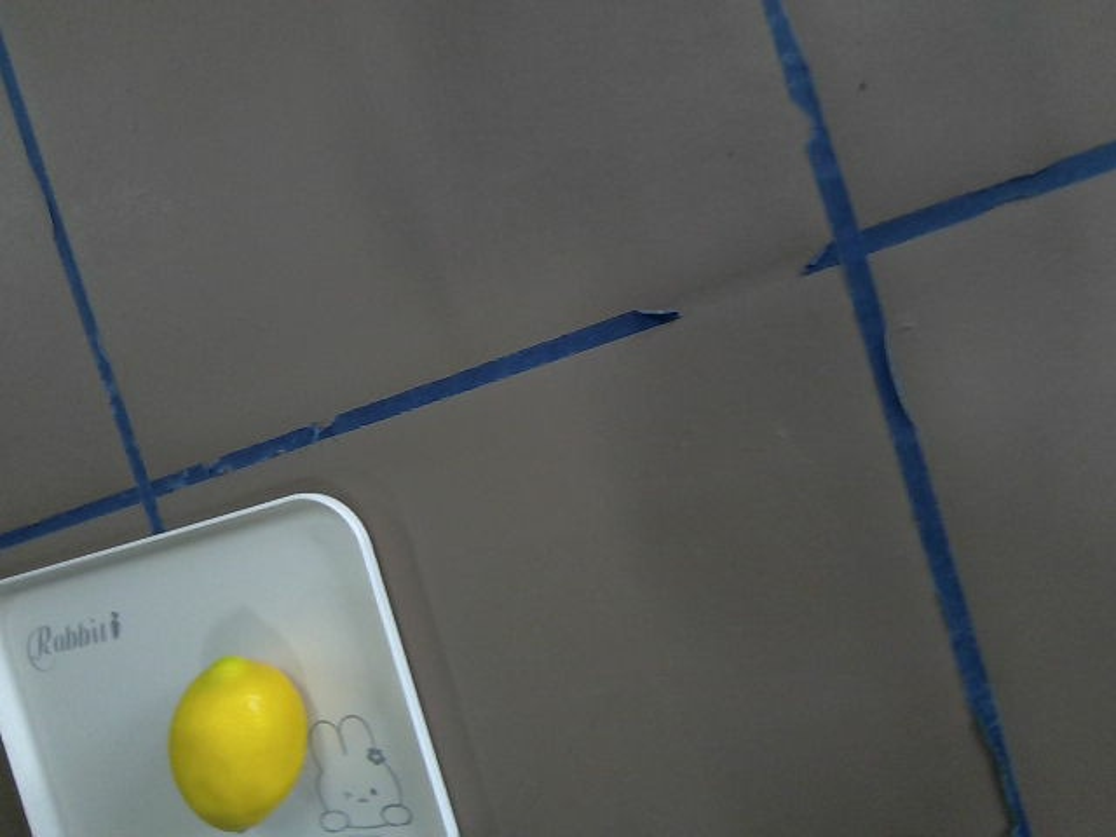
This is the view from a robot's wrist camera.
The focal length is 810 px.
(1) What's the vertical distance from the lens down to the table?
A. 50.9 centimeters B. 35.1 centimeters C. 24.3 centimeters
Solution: B
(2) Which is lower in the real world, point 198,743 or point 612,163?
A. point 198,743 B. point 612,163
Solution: B
